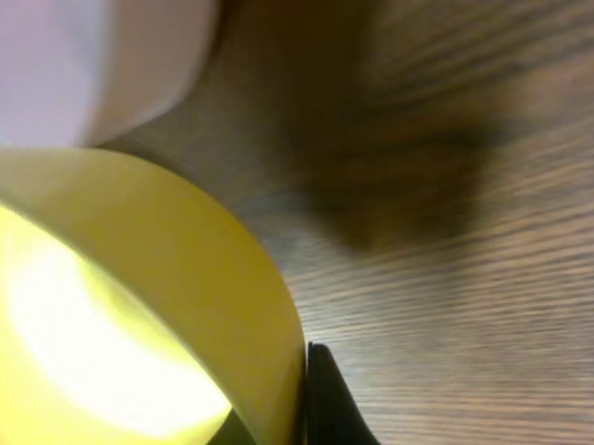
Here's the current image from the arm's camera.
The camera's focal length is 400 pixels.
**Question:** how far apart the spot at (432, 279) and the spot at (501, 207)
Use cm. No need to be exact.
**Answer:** 3 cm or so.

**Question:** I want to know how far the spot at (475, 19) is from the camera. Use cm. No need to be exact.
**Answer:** 9 cm from the camera.

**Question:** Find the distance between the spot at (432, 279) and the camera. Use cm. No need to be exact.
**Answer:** Roughly 12 cm from the viewpoint.

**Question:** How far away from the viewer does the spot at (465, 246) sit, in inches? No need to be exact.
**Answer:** It's 4 in away.

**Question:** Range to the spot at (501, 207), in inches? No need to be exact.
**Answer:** Depth: 4 in.

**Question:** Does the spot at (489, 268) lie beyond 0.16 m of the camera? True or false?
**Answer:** false

